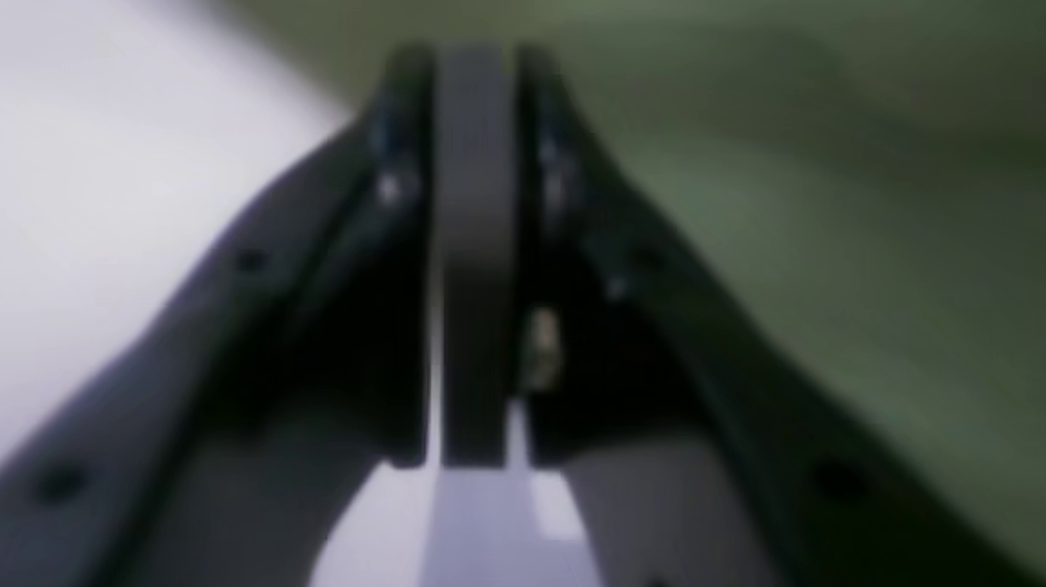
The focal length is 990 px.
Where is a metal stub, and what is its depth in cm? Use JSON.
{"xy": [472, 222], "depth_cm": 9.6}
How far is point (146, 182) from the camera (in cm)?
17.1
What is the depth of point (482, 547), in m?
0.17
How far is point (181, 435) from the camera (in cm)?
6.7
